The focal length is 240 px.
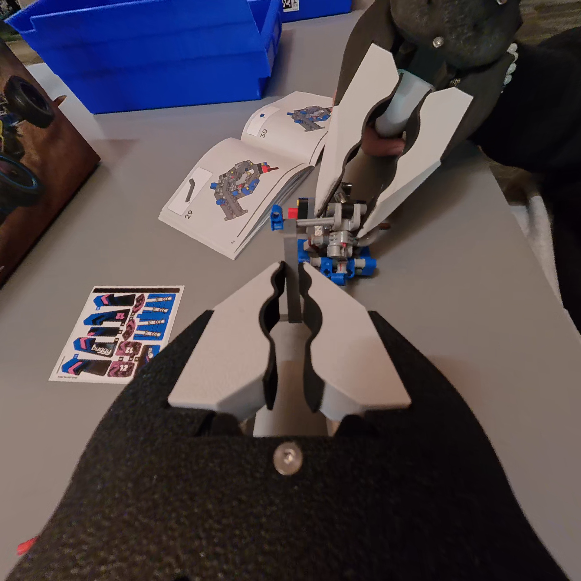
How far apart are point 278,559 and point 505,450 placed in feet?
0.52

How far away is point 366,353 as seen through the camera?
0.08 metres

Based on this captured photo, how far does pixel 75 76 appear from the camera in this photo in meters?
0.32

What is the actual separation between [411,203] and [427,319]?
0.11 metres

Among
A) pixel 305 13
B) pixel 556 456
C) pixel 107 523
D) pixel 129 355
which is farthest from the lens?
pixel 305 13

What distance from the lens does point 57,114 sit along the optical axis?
25.2 centimetres

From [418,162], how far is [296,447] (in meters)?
0.17

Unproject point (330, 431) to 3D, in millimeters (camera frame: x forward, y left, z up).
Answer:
(137, -23, -79)

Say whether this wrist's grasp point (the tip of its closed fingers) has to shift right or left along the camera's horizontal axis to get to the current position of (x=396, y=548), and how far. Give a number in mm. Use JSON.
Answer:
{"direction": "right", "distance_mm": 17}

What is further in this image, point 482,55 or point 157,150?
point 157,150

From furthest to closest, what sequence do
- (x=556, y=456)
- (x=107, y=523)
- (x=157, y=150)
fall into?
(x=157, y=150), (x=556, y=456), (x=107, y=523)

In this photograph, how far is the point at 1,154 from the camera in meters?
0.21

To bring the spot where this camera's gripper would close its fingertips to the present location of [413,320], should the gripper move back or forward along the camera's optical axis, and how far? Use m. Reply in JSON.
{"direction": "forward", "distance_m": 0.019}

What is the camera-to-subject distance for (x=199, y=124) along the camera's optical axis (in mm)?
324

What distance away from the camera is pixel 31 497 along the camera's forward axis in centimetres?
14.6

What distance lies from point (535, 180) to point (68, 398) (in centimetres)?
49.8

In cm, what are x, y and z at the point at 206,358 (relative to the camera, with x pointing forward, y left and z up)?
(7.7, 2.6, -2.1)

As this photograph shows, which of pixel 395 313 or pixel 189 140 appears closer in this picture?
pixel 395 313

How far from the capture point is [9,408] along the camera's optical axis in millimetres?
173

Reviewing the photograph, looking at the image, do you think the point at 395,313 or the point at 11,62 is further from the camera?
the point at 11,62

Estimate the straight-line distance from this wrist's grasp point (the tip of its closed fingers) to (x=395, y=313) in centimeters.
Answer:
8.5

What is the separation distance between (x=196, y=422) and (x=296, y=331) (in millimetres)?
121

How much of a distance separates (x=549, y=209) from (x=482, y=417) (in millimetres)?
255

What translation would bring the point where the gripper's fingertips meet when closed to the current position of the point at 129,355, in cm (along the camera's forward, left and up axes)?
(3.0, 12.1, -6.3)

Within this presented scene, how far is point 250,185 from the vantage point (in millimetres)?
236

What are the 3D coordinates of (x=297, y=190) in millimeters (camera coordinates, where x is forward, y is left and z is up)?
(247, -7, 101)

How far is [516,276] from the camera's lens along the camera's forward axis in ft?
0.59
